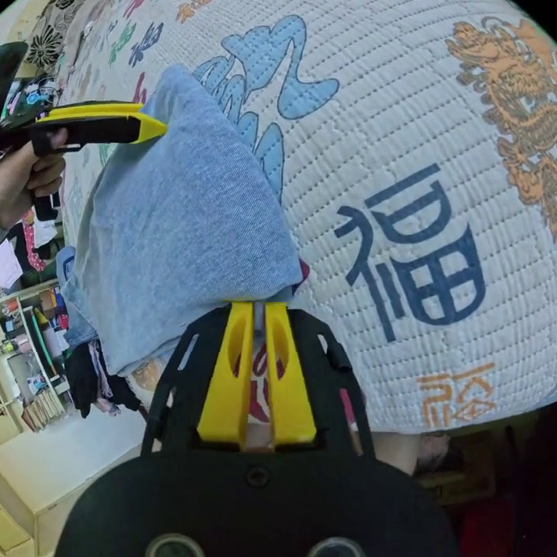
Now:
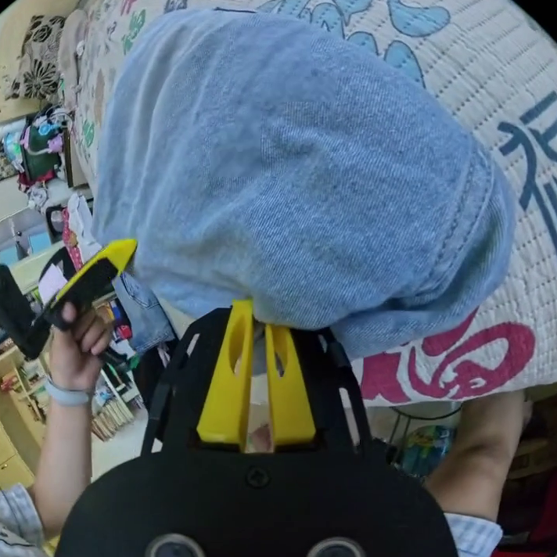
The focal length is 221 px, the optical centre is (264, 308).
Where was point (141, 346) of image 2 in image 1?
[73, 339]
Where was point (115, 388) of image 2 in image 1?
[49, 378]
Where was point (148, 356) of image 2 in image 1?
[80, 351]
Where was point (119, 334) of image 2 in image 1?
[59, 322]
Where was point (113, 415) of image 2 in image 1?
[44, 406]
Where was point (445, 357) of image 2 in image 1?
hidden
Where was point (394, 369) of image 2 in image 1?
[255, 393]
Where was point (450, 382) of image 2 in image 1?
hidden
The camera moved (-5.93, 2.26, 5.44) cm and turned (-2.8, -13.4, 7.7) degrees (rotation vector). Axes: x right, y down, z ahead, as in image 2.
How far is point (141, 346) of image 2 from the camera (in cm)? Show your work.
Match in image 1: (73, 339)
Lens distortion: too large to triangulate
Depth by eye ≈ 55.6 cm
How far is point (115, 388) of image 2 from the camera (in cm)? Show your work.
Match in image 1: (49, 378)
Lens distortion: too large to triangulate
Depth by eye ≈ 180.6 cm
